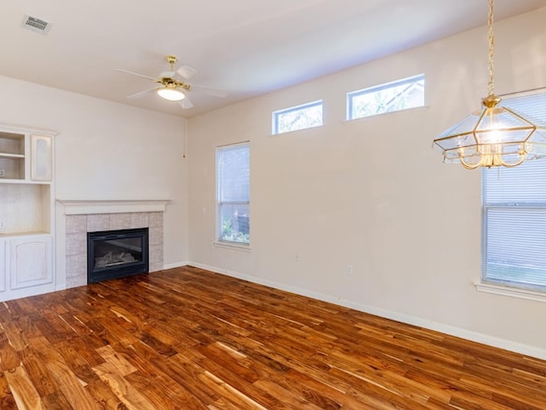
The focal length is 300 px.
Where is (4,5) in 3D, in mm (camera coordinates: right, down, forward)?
(-2368, -1758, 2574)

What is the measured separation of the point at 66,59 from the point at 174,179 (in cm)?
284

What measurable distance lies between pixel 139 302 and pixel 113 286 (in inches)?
42.6

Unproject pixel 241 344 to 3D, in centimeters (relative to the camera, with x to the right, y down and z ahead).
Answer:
(-31, 135, 291)

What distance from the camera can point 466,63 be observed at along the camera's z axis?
10.1 ft

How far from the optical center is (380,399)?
84.6 inches

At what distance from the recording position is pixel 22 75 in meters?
4.06

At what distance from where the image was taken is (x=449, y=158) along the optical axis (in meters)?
1.86

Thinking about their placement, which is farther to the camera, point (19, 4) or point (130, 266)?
point (130, 266)

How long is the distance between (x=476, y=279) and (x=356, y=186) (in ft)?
5.23

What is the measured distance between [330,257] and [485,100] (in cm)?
290

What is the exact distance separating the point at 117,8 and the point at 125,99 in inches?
106

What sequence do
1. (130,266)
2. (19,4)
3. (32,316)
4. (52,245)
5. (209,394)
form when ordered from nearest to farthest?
(209,394), (19,4), (32,316), (52,245), (130,266)

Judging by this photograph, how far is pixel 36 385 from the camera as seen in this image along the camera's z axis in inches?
87.2

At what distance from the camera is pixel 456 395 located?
2226 mm

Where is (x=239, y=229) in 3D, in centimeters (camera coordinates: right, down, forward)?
(-62, 46, 546)

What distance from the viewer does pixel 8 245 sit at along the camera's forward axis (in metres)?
4.01

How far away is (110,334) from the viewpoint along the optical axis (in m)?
3.06

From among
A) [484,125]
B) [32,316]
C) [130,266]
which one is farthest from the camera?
[130,266]

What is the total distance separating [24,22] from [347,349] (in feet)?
14.4

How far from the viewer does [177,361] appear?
8.49ft

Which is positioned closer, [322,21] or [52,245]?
[322,21]

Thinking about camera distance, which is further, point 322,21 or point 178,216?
point 178,216
